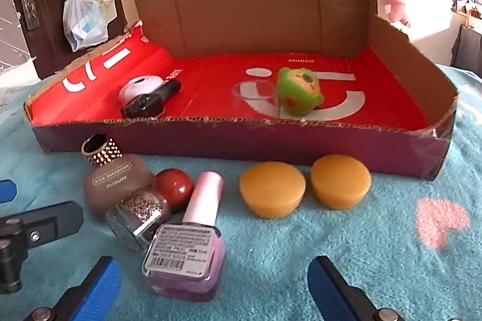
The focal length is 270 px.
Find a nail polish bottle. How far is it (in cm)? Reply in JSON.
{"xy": [183, 261], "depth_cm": 12.1}
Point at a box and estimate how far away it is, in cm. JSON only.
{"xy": [299, 12], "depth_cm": 31.0}
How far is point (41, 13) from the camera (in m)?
0.73
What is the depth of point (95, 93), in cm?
29.9
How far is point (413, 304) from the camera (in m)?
0.10
